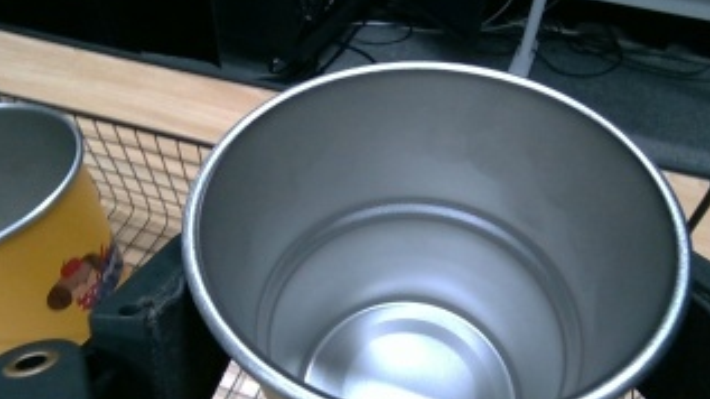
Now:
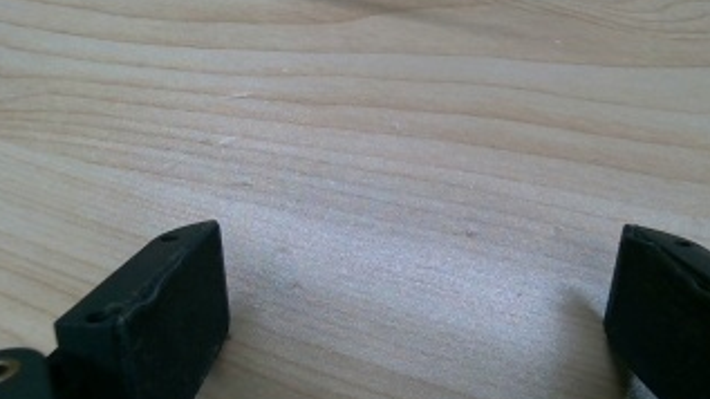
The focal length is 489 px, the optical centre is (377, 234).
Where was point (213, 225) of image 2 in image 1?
out of view
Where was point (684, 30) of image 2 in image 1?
out of view
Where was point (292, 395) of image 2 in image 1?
out of view
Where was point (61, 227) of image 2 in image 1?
out of view
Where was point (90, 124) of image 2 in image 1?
out of view
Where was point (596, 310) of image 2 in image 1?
out of view
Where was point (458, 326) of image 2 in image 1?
out of view
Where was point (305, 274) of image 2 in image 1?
out of view
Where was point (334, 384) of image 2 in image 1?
out of view
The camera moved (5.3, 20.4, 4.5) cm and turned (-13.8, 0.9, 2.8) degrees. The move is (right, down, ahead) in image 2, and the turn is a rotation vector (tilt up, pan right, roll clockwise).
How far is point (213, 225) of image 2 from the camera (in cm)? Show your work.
Same point in image 1: out of view, so can't triangulate
Estimated depth ≈ 8.6 cm
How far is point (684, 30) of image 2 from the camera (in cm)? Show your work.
Same point in image 1: out of view, so can't triangulate
Estimated depth ≈ 14.3 cm
